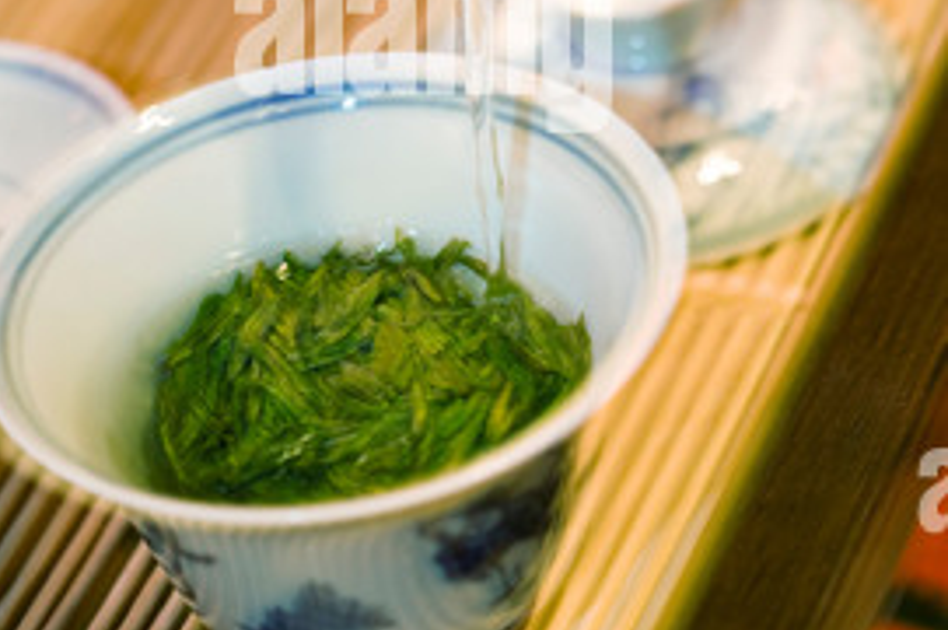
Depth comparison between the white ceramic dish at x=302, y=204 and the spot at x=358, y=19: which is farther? the spot at x=358, y=19
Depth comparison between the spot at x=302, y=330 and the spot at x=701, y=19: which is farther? the spot at x=701, y=19
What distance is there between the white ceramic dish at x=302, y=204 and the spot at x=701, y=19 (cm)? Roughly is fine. about 10 cm
